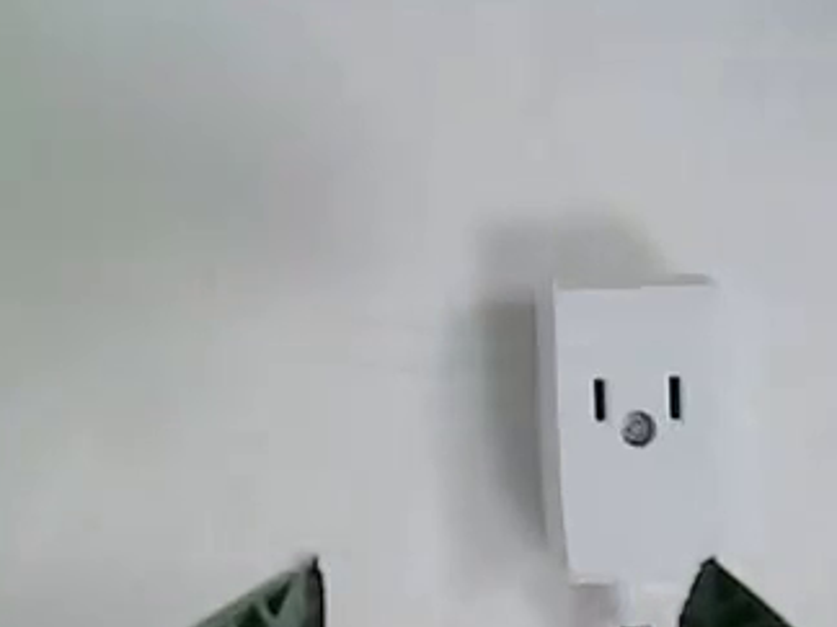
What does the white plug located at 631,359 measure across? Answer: 2.7 cm
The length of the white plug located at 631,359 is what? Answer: 4.7 cm
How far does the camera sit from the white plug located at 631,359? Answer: 17.9 cm
